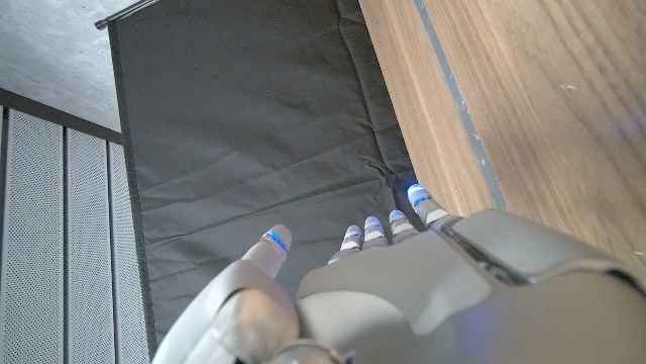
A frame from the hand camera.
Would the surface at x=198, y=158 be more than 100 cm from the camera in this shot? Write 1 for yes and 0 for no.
0
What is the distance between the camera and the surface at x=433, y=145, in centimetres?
33.5 cm, roughly.
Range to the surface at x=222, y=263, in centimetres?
62.4 cm from the camera.
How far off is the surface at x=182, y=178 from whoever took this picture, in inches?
26.7 in.
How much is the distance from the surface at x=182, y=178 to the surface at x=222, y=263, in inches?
Around 10.7 in.
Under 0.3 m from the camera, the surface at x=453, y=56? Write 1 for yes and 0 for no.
1
